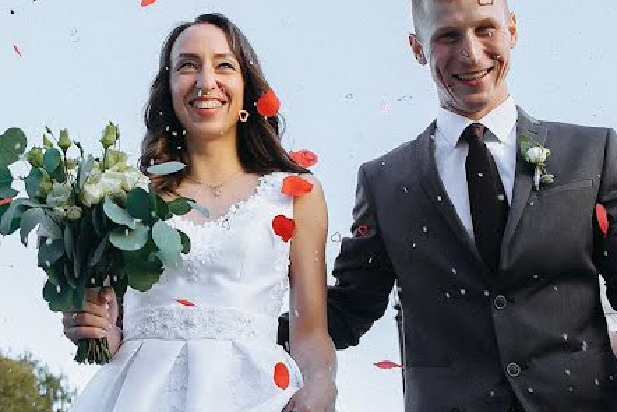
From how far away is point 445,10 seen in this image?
9.28 feet

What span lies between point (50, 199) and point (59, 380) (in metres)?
39.1

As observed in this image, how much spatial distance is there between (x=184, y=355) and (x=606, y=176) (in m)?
1.40

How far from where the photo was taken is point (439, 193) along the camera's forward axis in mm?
2831

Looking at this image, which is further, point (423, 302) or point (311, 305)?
point (311, 305)

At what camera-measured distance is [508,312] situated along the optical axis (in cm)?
261

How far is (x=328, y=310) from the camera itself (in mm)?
3314

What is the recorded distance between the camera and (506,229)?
8.82 ft

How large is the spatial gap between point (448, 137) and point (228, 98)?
1.01 metres

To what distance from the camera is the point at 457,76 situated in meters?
2.87

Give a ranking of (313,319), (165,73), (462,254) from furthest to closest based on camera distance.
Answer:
(165,73) > (313,319) > (462,254)

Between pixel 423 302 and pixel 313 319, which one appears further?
pixel 313 319

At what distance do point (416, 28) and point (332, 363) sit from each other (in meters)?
1.08

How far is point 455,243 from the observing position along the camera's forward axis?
2.75 metres

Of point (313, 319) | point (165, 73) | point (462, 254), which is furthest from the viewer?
point (165, 73)

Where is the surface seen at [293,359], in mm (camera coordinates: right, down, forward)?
(-49, 506, 3206)

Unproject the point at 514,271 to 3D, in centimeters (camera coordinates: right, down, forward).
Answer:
(54, 17, 264)

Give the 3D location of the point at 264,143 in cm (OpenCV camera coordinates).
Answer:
(-17, -24, 382)

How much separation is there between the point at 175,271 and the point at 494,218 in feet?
3.82

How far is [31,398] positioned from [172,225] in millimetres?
37489

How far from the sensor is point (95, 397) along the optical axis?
10.1ft

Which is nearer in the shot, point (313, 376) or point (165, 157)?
point (313, 376)

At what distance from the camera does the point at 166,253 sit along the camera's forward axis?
302 centimetres
